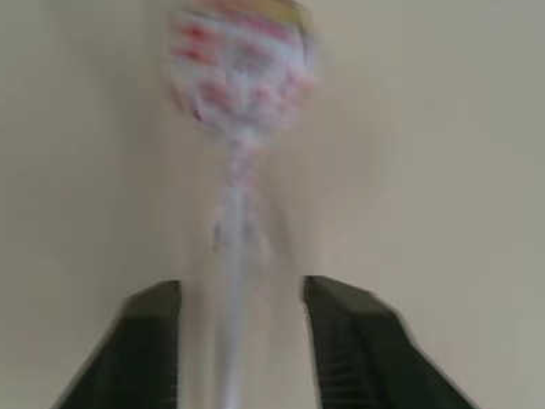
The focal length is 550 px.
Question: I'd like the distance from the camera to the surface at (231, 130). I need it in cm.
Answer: Close to 9.0 centimeters.

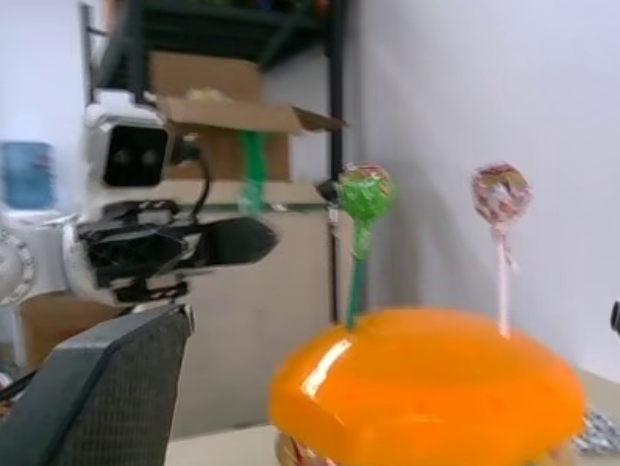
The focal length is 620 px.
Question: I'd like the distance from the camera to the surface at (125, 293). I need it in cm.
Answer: Close to 40.9 centimeters.

